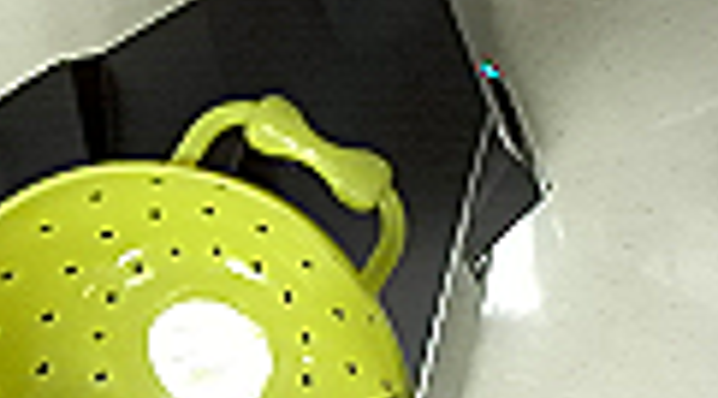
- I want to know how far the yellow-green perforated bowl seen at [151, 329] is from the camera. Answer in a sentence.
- From the viewpoint of this photo, the yellow-green perforated bowl seen at [151, 329] is 0.159 m away.
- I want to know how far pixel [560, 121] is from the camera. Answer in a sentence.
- From the viewpoint of this photo, pixel [560, 121] is 0.686 m away.
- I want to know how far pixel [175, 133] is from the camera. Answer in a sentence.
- From the viewpoint of this photo, pixel [175, 133] is 0.573 m away.
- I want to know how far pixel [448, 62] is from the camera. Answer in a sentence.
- From the viewpoint of this photo, pixel [448, 62] is 0.438 m away.
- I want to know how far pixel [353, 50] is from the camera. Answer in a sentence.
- From the viewpoint of this photo, pixel [353, 50] is 0.471 m away.
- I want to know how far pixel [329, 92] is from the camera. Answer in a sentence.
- From the viewpoint of this photo, pixel [329, 92] is 0.477 m away.
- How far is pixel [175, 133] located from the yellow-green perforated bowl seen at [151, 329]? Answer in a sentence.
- A straight line from pixel [175, 133] to the yellow-green perforated bowl seen at [151, 329] would be 0.451 m long.
